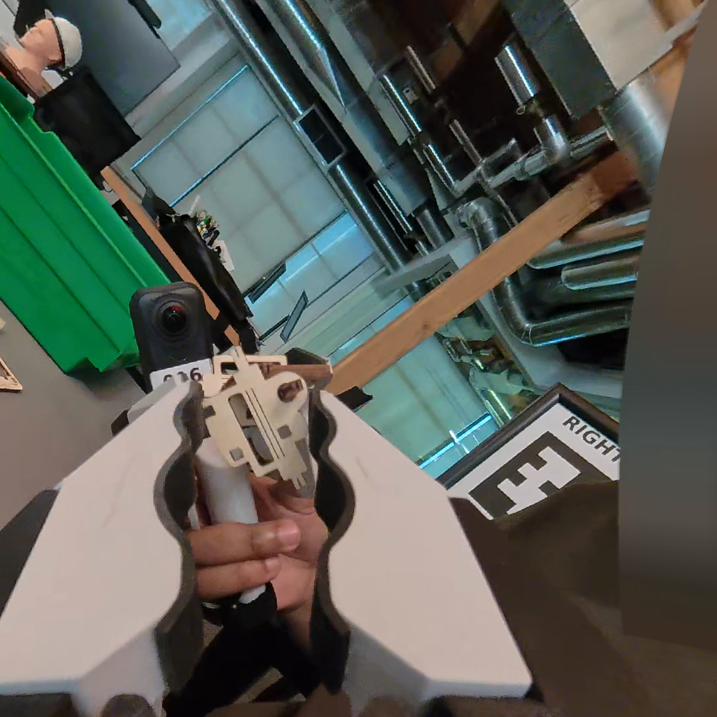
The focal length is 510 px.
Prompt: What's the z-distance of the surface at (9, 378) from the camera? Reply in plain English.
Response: Around 0.30 meters.

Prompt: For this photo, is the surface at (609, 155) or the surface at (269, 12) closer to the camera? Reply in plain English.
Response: The surface at (609, 155) sits closer.

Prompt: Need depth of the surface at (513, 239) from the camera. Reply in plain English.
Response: Approximately 3.05 meters.

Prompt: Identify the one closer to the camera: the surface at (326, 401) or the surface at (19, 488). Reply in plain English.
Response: The surface at (326, 401) is the nearer one.

